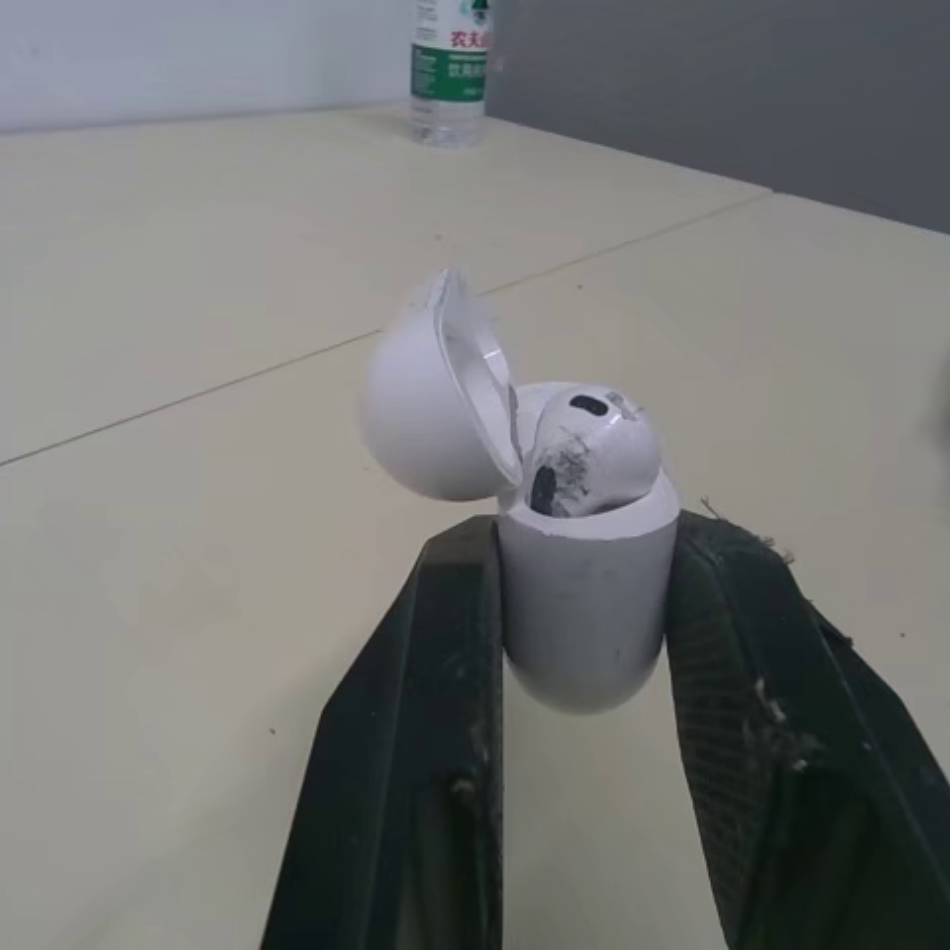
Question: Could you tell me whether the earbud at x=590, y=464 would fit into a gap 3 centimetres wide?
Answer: Yes

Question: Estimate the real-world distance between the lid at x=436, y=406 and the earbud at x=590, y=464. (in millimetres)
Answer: 17 millimetres

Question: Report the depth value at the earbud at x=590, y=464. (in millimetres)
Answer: 81 millimetres

